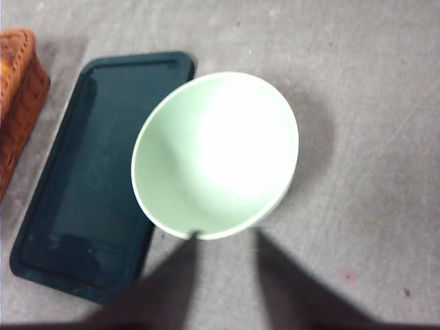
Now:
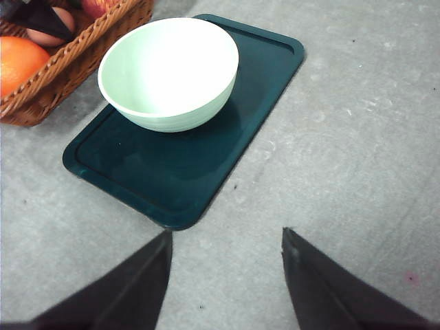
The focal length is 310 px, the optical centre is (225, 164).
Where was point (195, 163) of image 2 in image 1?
[120, 226]
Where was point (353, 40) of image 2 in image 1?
[238, 23]
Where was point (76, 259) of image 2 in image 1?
out of view
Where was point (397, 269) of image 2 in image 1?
[332, 271]
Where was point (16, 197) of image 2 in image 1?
out of view
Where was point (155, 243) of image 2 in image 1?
on the gripper
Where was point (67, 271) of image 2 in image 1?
out of view
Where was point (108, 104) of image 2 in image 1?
[34, 194]
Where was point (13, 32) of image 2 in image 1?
out of view
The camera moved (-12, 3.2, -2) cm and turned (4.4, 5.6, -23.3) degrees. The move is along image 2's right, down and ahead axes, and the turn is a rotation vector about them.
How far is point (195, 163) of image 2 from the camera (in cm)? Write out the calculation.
In image 1: (120, 226)
Lens distortion: small
With the camera's turn undone = (120, 226) rotated by (-4.4, -5.6, 23.3) degrees = (62, 198)
Parallax in x = 62 - 195 = -133 px
Pixels from centre = 62 - 225 = -163 px
Depth = (focal length * move right - pixels from centre * move ahead) / parallax = (310 * (-12) - (-163) * (-2)) / (-133) = (-3720 - 326) / (-133) = -4046 / (-133) = 30.4 cm
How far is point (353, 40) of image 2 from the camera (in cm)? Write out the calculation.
In image 1: (238, 23)
Lens distortion: small
With the camera's turn undone = (238, 23) rotated by (-4.4, -5.6, 23.3) degrees = (257, 61)
Parallax in x = 257 - 353 = -96 px
Pixels from centre = 257 - 225 = 32 px
Depth = (focal length * move right - pixels from centre * move ahead) / parallax = (310 * (-12) - 32 * (-2)) / (-96) = (-3720 - (-64)) / (-96) = -3656 / (-96) = 38.1 cm
